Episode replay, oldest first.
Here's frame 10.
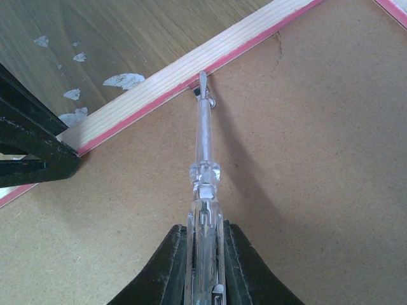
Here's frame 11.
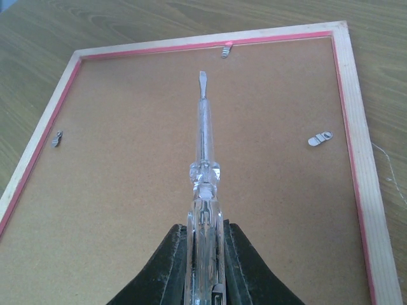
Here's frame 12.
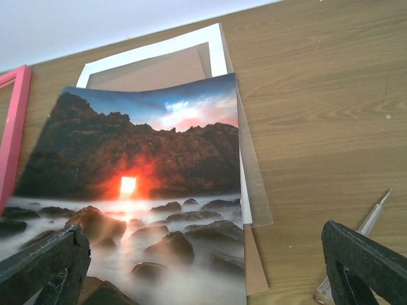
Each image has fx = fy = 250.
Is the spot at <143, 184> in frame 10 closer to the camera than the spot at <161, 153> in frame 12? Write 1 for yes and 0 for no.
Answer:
1
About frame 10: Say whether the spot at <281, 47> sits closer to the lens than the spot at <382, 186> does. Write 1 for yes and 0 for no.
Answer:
0
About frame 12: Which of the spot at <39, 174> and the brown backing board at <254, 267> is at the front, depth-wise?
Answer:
brown backing board at <254, 267>
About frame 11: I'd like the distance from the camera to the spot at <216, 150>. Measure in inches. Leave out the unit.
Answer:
9.1
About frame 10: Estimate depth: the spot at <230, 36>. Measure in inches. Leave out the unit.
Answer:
5.6
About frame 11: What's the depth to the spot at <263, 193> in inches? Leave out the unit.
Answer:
8.0
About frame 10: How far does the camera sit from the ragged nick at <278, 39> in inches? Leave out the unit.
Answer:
5.7
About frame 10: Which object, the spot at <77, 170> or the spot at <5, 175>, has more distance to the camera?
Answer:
spot at <77, 170>
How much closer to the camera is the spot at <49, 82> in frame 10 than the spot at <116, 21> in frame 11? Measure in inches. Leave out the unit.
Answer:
8.7
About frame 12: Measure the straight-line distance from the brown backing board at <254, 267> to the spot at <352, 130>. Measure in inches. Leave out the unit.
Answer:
7.5
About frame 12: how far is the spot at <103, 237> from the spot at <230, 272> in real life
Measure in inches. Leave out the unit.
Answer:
6.3
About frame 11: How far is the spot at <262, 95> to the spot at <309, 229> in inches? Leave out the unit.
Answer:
5.2
